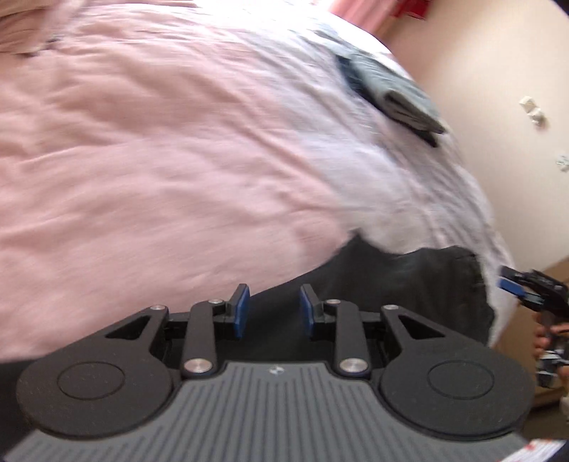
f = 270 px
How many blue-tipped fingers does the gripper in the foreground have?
It has two blue-tipped fingers.
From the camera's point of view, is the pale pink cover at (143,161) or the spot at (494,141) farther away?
The spot at (494,141)
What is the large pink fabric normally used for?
Covering a bed
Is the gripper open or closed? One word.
Open
